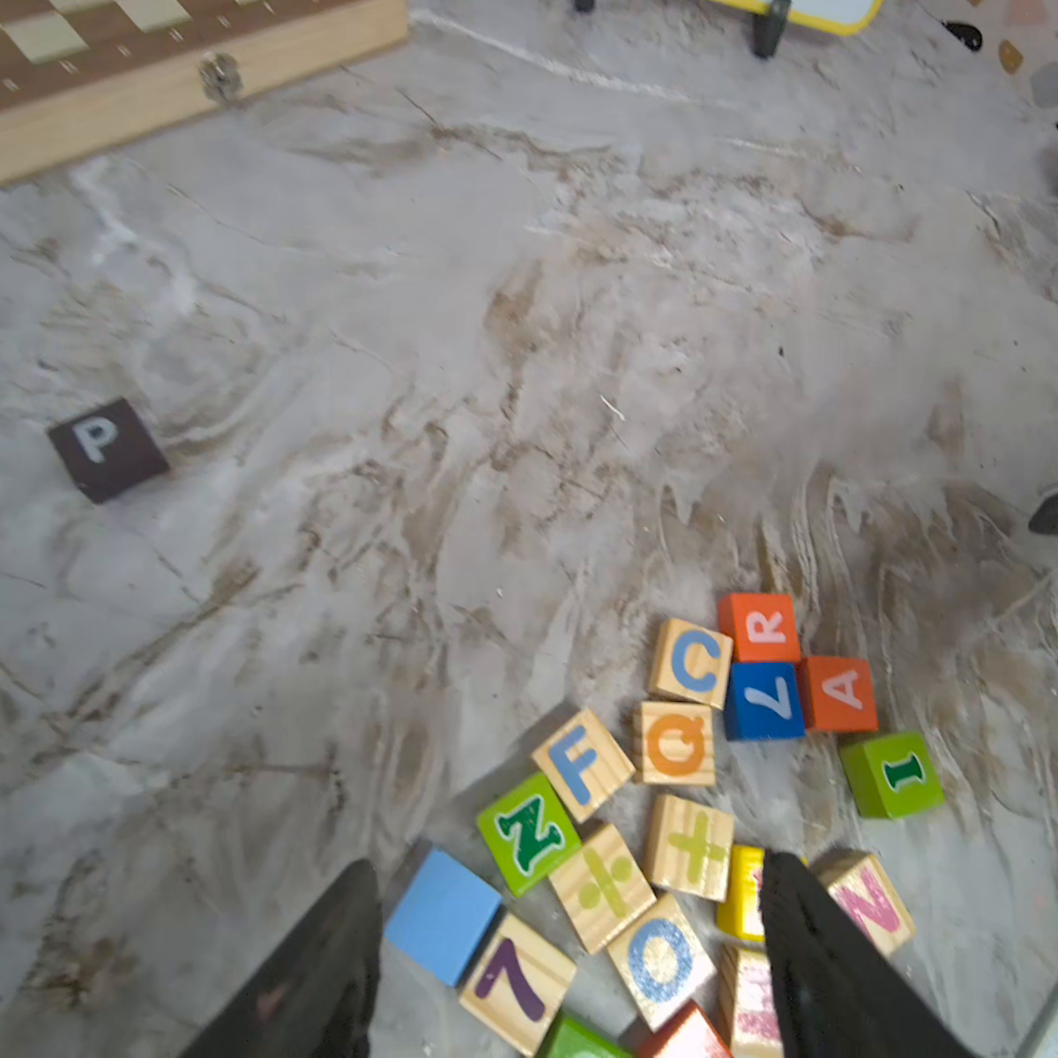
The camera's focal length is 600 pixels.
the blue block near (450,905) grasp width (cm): 3.0
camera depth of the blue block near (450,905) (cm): 20.3
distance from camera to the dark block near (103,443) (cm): 23.4
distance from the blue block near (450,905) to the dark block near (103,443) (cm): 21.2
